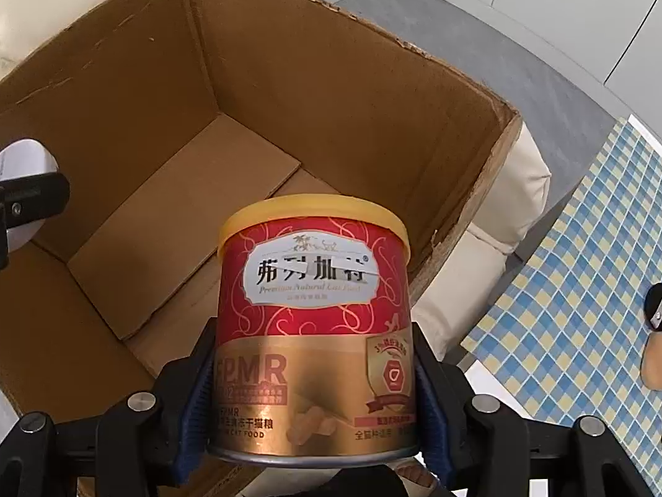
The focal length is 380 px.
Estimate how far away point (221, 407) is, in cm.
8.2
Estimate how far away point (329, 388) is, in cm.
7.5
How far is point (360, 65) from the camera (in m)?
0.233
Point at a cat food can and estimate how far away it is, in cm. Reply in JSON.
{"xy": [315, 324], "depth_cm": 8.0}
